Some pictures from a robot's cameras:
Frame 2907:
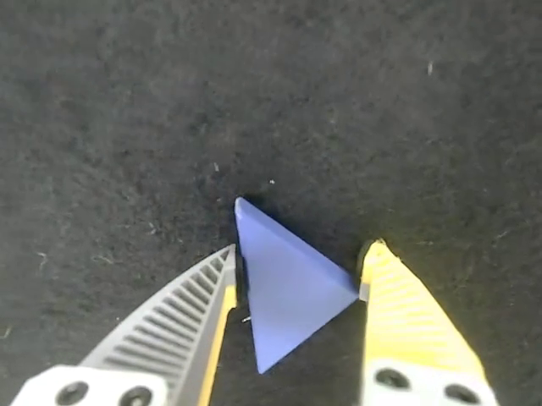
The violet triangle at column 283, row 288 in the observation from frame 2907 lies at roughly 5 inches from the camera.
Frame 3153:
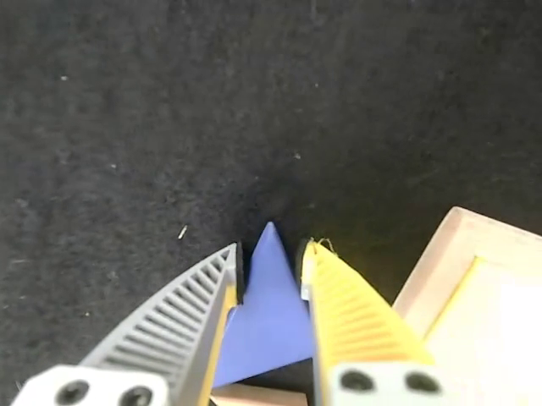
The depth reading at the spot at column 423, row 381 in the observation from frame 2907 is 3 inches.
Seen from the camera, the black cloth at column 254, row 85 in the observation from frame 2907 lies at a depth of 4 inches.
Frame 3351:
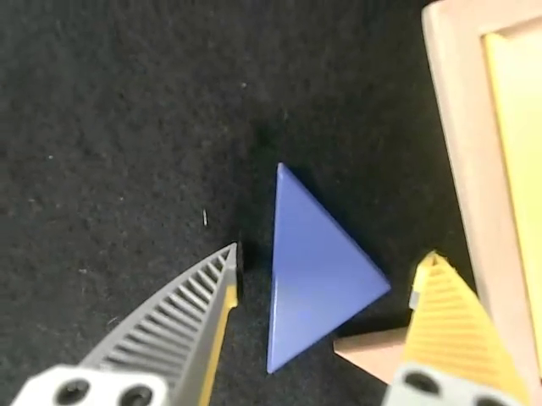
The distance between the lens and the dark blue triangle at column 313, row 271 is 5 inches.
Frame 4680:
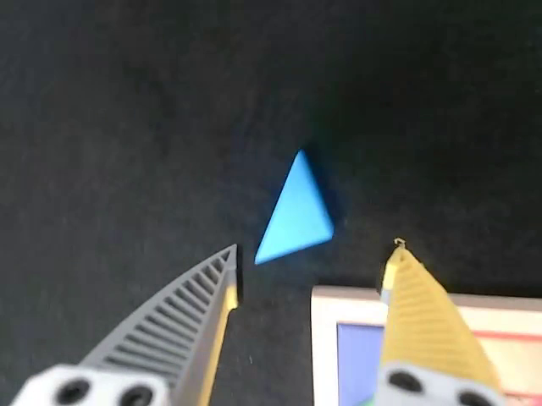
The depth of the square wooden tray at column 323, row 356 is 7 inches.
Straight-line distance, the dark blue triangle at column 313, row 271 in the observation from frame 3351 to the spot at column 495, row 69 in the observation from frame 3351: 3 inches.
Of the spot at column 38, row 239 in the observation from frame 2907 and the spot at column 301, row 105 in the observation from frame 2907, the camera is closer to the spot at column 301, row 105 in the observation from frame 2907.
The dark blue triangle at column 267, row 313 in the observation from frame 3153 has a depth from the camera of 5 inches.
